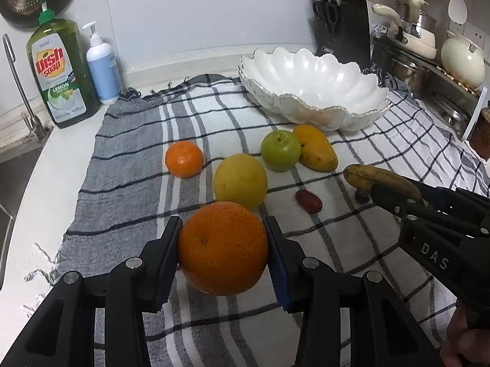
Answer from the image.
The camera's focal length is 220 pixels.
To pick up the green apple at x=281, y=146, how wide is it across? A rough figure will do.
Roughly 5 centimeters

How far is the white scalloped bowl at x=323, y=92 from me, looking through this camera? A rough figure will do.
Roughly 41 centimeters

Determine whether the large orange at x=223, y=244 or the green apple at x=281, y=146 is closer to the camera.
The large orange

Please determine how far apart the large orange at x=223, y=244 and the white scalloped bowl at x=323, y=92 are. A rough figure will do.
Roughly 43 centimeters

